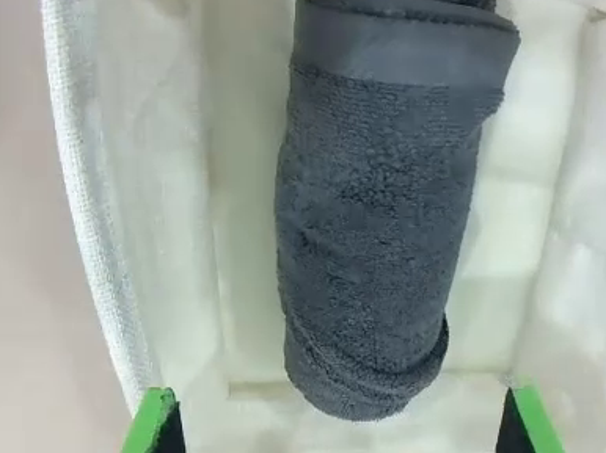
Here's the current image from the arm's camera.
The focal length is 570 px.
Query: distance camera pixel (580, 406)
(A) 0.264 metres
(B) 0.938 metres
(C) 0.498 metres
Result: A
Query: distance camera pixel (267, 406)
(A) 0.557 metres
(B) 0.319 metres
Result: B
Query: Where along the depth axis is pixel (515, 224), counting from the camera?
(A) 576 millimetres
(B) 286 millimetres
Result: B
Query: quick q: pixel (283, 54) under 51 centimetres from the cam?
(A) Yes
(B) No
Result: A
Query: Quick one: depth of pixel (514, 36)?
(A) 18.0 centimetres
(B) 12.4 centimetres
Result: A
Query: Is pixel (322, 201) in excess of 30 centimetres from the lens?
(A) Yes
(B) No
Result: B
